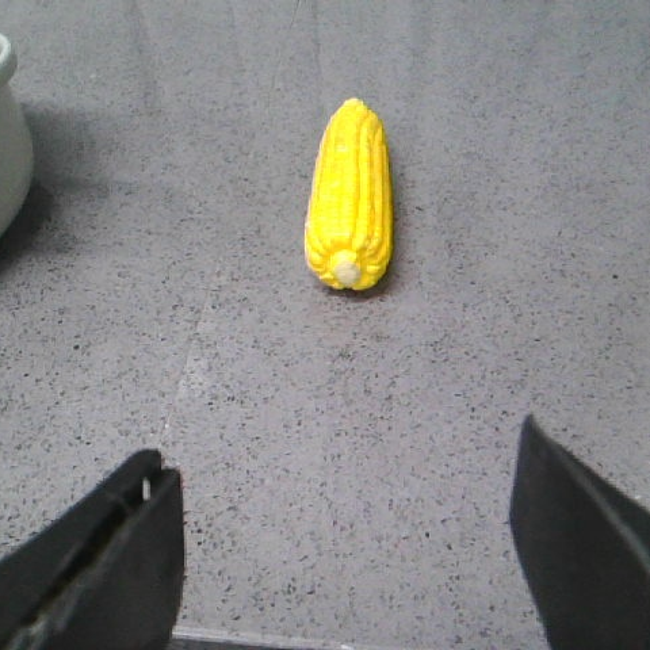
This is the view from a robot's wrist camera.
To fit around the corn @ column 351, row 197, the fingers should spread 50 millimetres.
